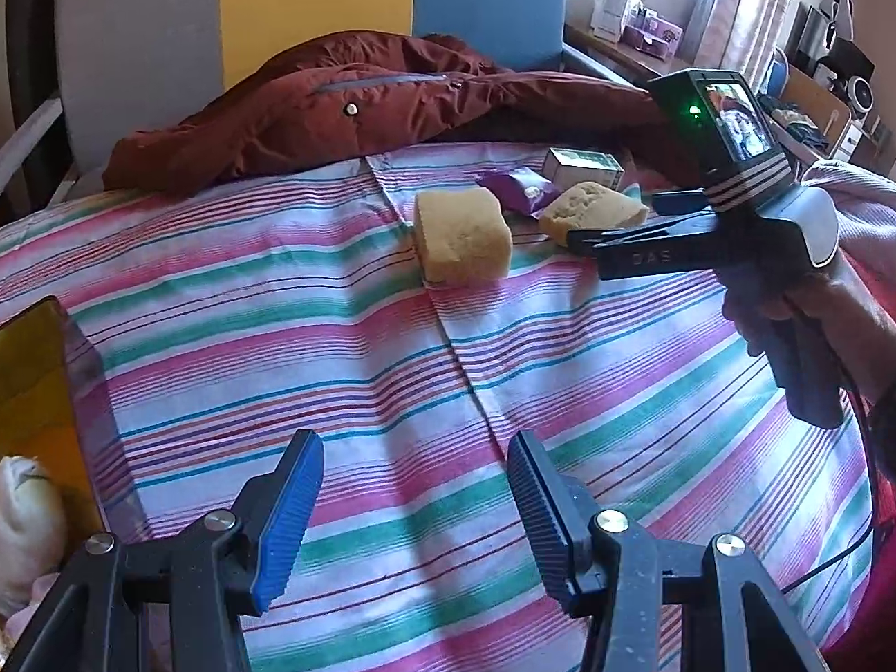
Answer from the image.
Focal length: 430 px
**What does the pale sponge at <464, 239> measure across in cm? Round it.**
6

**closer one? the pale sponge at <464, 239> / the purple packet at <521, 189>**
pale sponge

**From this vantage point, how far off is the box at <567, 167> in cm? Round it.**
33

